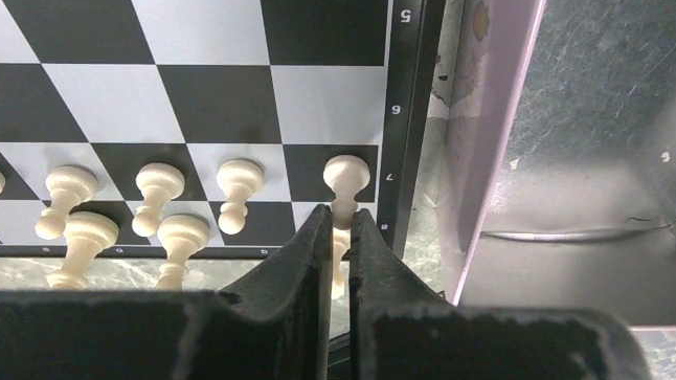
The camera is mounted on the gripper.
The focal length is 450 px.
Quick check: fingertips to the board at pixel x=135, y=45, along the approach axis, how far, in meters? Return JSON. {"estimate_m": 0.018}
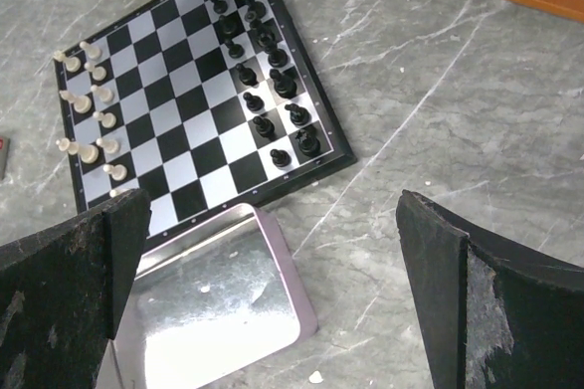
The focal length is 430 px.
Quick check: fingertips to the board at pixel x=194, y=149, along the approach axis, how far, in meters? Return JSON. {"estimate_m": 0.189}
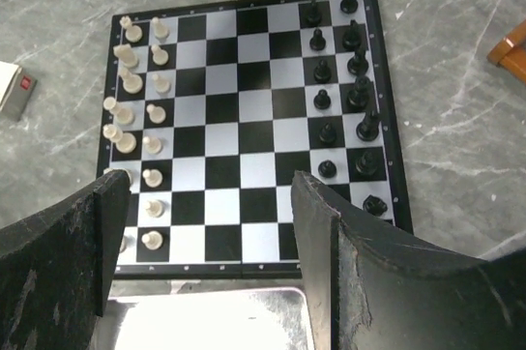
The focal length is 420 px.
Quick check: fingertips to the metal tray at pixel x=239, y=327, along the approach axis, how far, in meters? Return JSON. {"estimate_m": 0.018}
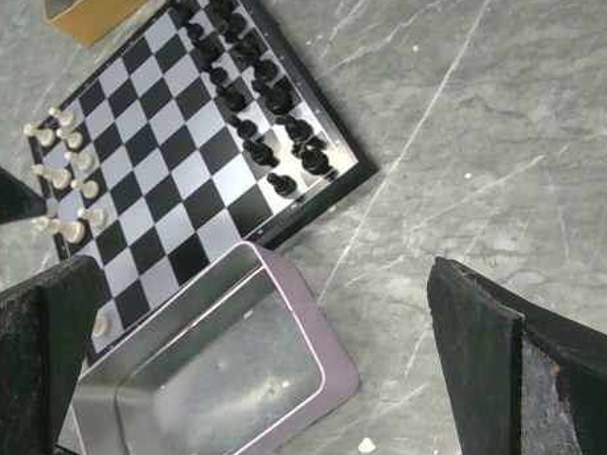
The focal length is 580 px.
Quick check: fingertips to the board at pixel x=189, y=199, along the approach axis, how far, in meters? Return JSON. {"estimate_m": 0.218}
